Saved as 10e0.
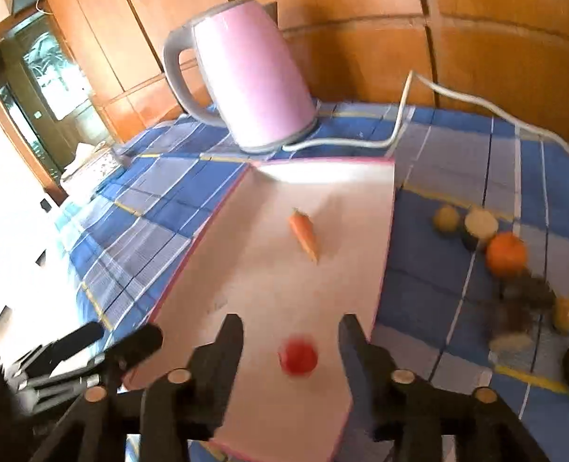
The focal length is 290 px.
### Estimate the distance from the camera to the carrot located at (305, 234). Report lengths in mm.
About 268 millimetres.

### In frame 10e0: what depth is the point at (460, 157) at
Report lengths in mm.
About 305 millimetres.

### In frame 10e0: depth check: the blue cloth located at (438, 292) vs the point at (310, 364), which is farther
The blue cloth located at (438, 292).

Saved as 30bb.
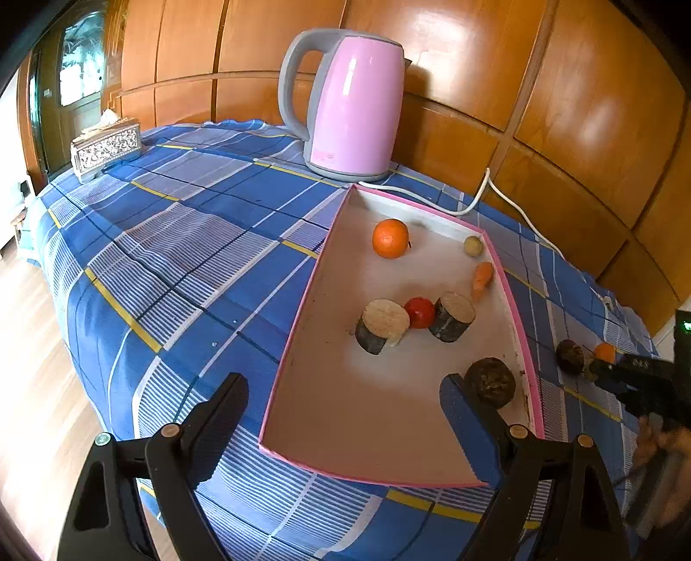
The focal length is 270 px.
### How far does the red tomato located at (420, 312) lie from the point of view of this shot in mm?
About 194 millimetres.

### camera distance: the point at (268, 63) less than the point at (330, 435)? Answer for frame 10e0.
No.

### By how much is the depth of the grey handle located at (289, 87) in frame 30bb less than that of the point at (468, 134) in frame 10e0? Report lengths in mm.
53 millimetres.

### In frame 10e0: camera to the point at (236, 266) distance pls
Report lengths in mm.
About 287 millimetres.

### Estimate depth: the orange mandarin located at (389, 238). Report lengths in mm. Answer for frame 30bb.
About 237 millimetres.

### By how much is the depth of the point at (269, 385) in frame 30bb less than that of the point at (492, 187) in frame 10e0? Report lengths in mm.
100 millimetres.

